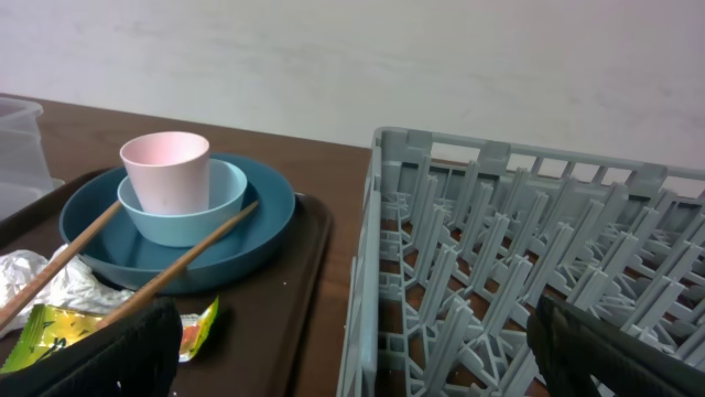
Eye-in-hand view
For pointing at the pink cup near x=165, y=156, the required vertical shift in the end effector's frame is down.
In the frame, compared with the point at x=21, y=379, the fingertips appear higher.
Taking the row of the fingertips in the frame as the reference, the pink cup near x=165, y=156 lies above it.
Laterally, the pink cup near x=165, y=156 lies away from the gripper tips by 0.18 m left.
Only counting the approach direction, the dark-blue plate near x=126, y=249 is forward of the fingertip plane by 0.21 m.
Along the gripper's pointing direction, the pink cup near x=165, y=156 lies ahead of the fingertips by 0.26 m.
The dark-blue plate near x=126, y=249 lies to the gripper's left.
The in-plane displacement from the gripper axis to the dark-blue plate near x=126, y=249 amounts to 0.21 m left and 0.11 m down.
